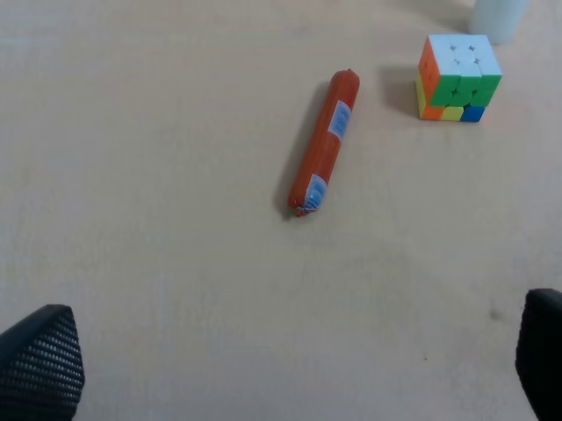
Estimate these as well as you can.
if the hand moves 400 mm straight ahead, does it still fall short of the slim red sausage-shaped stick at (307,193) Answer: no
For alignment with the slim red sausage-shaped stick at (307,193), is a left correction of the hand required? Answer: no
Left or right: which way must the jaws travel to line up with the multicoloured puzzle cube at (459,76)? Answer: To line up with the multicoloured puzzle cube at (459,76), the gripper must shift right.
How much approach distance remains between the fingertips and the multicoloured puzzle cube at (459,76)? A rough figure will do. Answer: For the fingertips to be even with the multicoloured puzzle cube at (459,76), the arm must advance 0.36 m.
